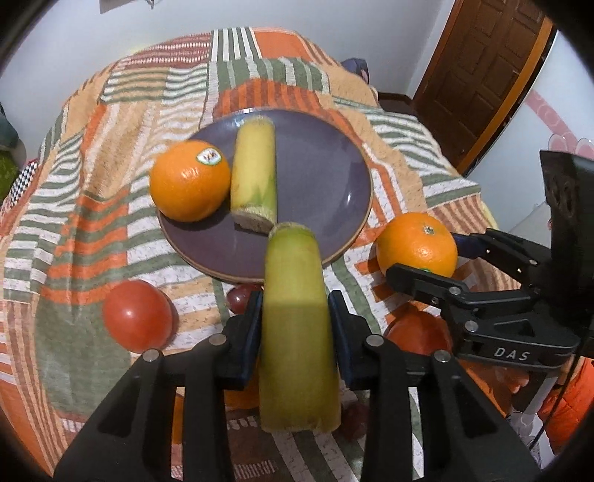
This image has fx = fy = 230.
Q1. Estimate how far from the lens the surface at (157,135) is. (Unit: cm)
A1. 22.5 cm

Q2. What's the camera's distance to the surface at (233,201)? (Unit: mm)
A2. 159 mm

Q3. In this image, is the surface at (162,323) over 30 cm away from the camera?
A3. no

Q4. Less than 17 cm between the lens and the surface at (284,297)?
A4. yes

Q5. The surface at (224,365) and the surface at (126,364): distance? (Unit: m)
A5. 0.119 m

